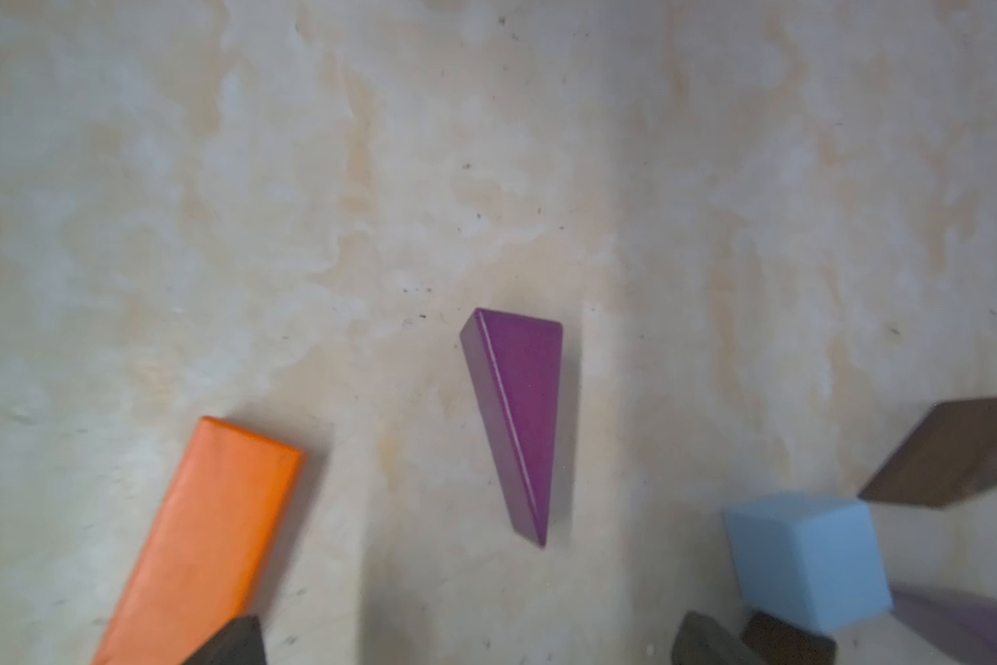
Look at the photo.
Horizontally, the blue cube is offset from the gripper to the right.
The loose purple wedge lies to the gripper's right.
The up/down offset of the loose purple wedge from the tool axis, in the end effector's frame, is 2 centimeters up.
The fingertips would draw level with the loose purple wedge after a forward move of 5 centimeters.
